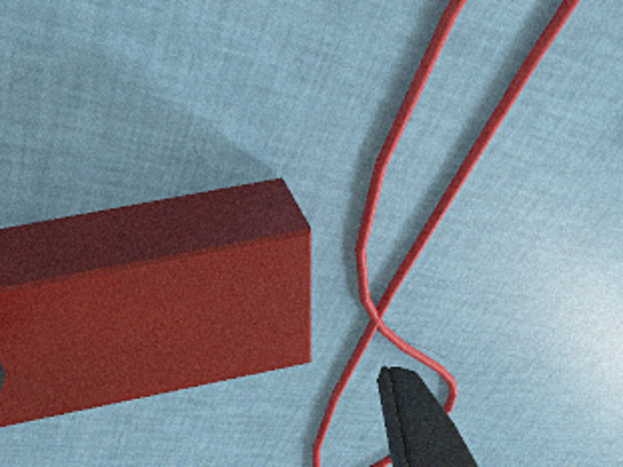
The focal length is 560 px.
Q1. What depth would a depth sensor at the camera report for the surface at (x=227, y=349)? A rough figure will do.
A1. Roughly 132 mm.

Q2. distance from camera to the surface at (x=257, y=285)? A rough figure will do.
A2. About 124 mm.

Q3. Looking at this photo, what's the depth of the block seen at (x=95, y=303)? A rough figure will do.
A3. Its depth is about 113 mm.

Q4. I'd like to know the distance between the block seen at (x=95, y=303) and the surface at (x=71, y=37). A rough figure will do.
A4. Roughly 54 mm in a straight line.

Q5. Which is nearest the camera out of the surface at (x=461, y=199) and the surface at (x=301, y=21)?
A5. The surface at (x=301, y=21) is closer.

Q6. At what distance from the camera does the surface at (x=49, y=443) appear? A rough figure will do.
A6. 167 mm, roughly.

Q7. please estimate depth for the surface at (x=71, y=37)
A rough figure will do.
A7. 107 mm or so.

